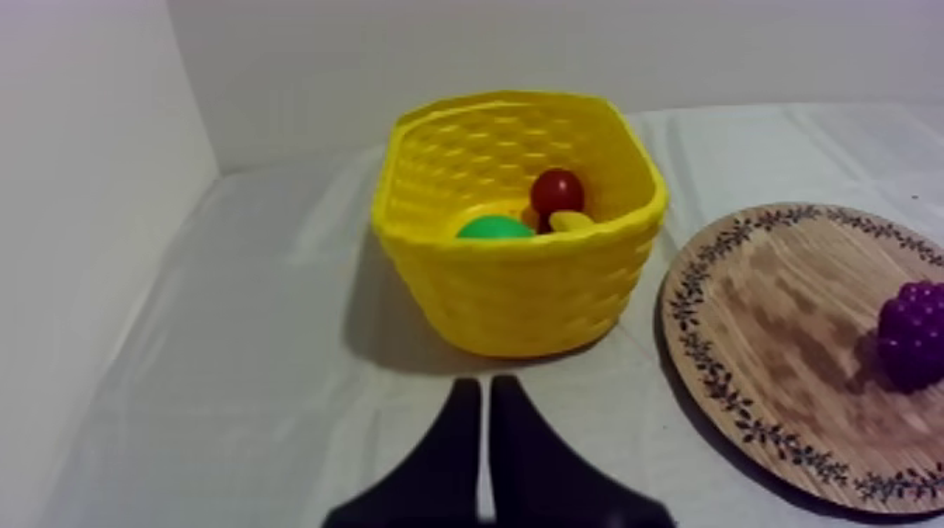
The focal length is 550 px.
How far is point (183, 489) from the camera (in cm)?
30.8
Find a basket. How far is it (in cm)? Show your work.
Position in the image: (520, 302)
Edge pixels: (372, 225), (660, 225)
Span in pixels = 660 − 372 = 288 px
Actual span ≈ 17.3 cm
Depth = focal length × actual span ÷ span in pixels = 550 × 17.3 ÷ 288 = 33.0 cm
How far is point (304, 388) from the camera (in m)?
0.37
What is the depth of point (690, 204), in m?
0.47
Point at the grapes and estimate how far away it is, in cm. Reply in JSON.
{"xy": [916, 334], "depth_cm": 26.0}
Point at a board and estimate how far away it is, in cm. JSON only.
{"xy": [787, 339], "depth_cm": 32.5}
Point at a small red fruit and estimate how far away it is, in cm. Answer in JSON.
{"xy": [558, 190], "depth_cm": 46.0}
